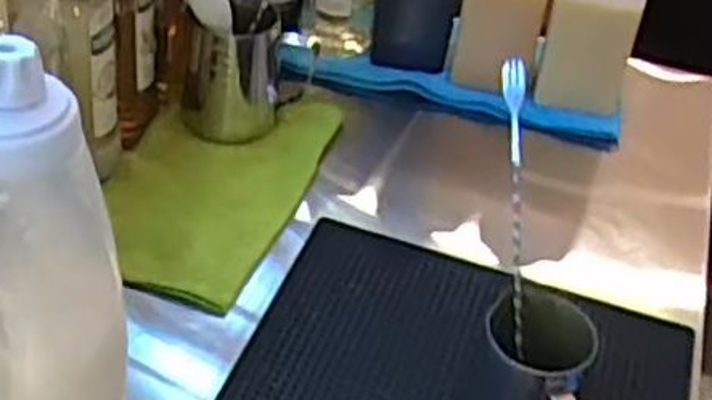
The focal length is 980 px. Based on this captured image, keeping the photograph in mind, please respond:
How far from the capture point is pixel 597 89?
96.2cm

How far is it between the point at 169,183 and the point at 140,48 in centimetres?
12.2

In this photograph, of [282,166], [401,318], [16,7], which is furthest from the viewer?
[282,166]

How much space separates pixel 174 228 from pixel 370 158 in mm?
250

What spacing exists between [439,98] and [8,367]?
535mm

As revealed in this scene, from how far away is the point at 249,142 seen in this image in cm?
88.4

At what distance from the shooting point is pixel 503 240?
3.465 ft

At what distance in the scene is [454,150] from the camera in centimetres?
99.1

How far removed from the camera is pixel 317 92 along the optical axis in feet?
3.186

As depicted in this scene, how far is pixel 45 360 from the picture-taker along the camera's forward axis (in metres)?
0.564

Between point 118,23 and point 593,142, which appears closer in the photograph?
point 118,23

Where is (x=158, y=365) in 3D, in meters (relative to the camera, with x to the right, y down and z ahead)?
(-0.212, 0.177, 1.054)

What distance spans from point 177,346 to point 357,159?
0.295m

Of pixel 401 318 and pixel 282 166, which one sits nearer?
pixel 401 318

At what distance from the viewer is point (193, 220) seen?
0.798 meters

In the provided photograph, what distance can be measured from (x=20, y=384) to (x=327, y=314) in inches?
9.54

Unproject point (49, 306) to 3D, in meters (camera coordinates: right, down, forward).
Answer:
(-0.173, 0.060, 0.548)

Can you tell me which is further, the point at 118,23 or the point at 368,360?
the point at 118,23

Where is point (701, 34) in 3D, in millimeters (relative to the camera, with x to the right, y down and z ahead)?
(623, -301, 1808)

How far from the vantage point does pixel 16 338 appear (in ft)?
1.781

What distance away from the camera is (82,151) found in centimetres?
51.1

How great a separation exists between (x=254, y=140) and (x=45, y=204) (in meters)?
0.389

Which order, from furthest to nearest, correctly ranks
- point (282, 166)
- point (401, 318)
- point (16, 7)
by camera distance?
point (282, 166) > point (401, 318) > point (16, 7)
